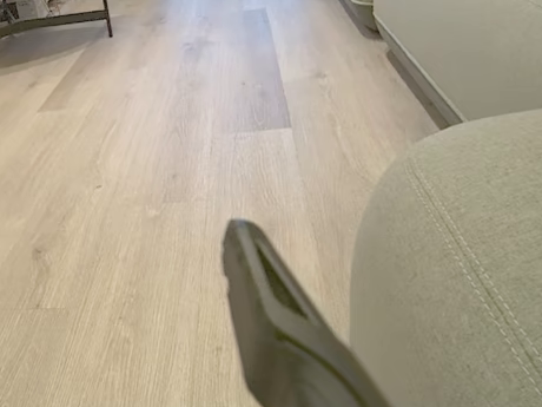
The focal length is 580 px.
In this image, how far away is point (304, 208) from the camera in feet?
3.654

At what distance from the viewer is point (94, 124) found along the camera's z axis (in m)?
1.542

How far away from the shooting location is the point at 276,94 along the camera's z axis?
1582 millimetres

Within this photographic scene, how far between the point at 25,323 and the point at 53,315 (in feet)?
0.149

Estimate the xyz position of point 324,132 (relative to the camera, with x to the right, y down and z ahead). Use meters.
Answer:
(0.112, -0.155, 1.367)

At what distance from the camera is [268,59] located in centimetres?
185.0

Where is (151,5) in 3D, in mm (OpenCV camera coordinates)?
(-548, -943, 2723)

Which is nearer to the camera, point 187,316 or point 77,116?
point 187,316

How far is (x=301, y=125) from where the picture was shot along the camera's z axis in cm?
141.0

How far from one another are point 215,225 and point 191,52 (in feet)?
3.537

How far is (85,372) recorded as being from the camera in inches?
31.21

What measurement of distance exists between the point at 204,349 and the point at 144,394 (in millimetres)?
106

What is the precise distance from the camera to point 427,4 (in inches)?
49.58

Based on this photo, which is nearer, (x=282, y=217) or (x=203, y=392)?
(x=203, y=392)

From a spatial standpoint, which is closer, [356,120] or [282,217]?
[282,217]

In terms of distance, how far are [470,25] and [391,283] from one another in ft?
2.324

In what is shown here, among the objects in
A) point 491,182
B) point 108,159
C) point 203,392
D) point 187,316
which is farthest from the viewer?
point 108,159

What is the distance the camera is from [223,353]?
823 millimetres

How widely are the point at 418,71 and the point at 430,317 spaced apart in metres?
1.053

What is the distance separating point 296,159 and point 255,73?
55.5 centimetres

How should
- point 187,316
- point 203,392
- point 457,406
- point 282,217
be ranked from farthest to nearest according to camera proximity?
point 282,217, point 187,316, point 203,392, point 457,406

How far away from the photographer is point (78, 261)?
100.8 cm

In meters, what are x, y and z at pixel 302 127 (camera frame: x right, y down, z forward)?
(0.067, -0.170, 1.400)
